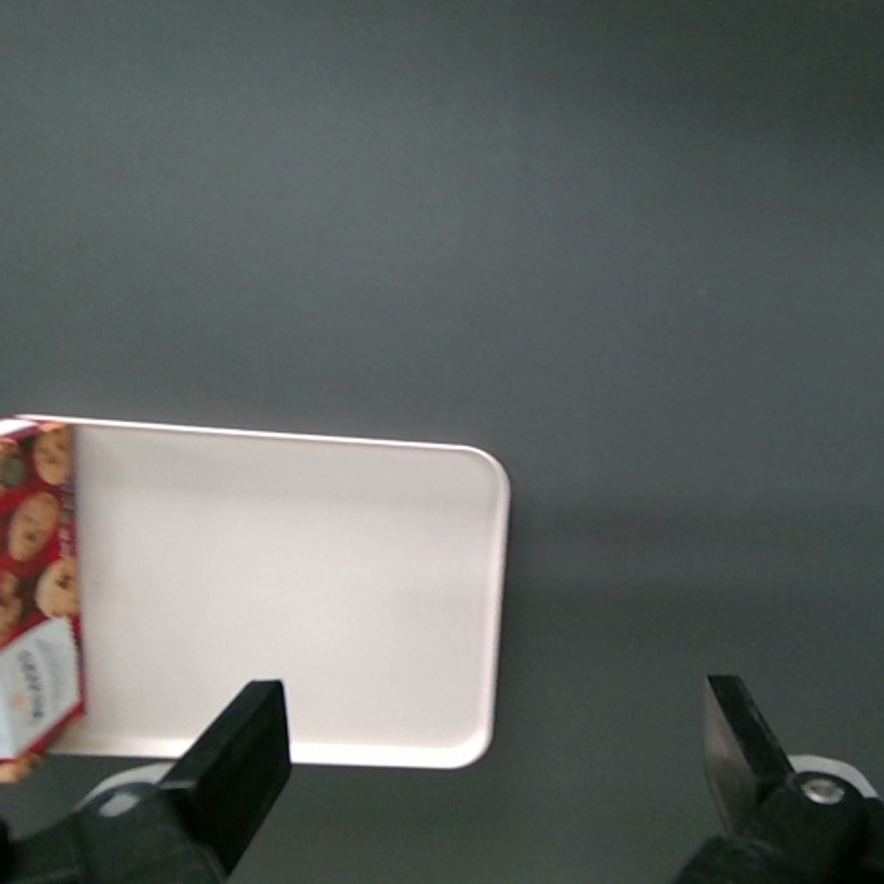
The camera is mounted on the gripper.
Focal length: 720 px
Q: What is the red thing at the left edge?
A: It looks like a package of cookies, with cookies pictured on it.
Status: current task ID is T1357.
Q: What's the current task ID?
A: The current task ID is T1357.
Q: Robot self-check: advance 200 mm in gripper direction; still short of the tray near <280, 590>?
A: Yep.
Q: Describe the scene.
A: A pale, shallow tray with rounded corners sits on a dark grey surface. A red package with cookies pictured on it lies over the tray's left end, partly out of view. Two dark gripper fingers reach in from the bottom, held wide apart.
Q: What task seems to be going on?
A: Possibly picking or placing a package
